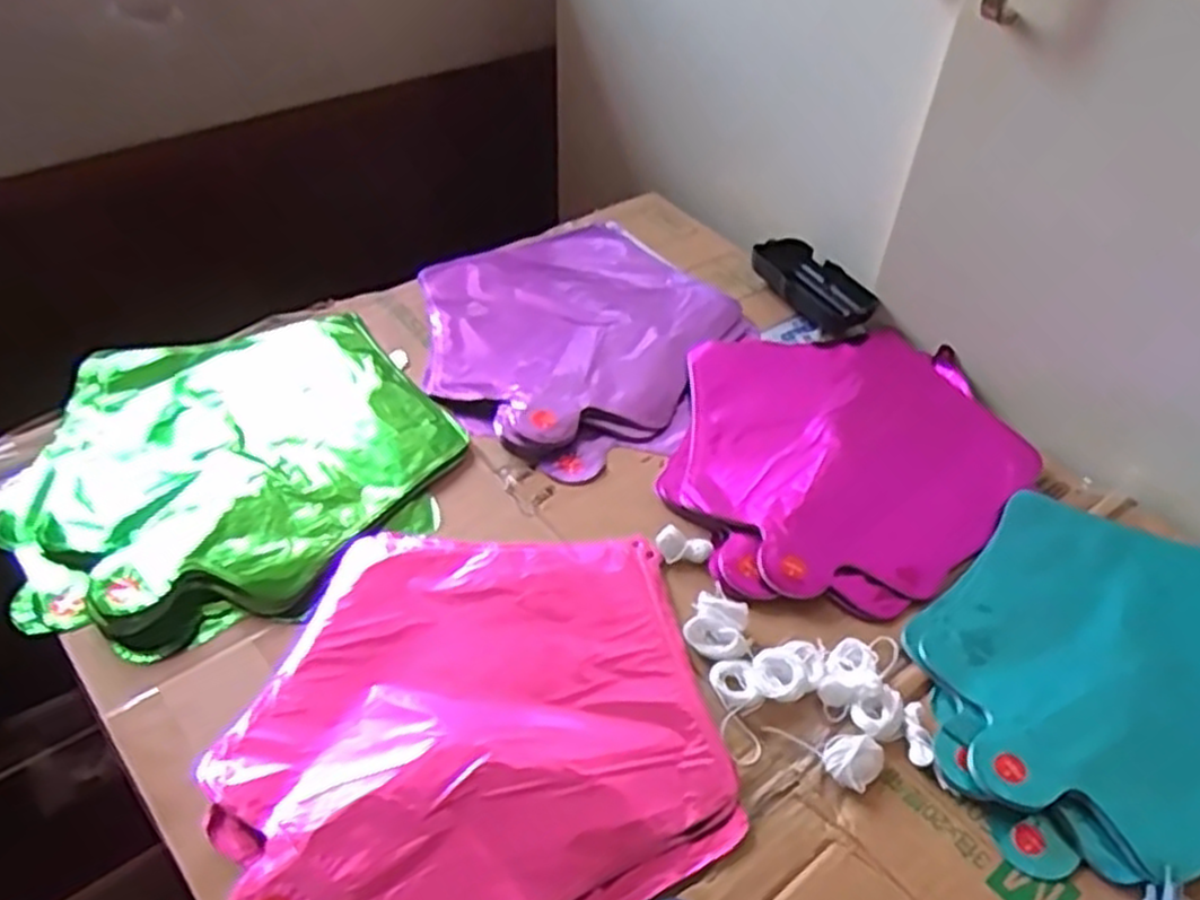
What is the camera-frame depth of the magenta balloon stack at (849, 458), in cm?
57.3
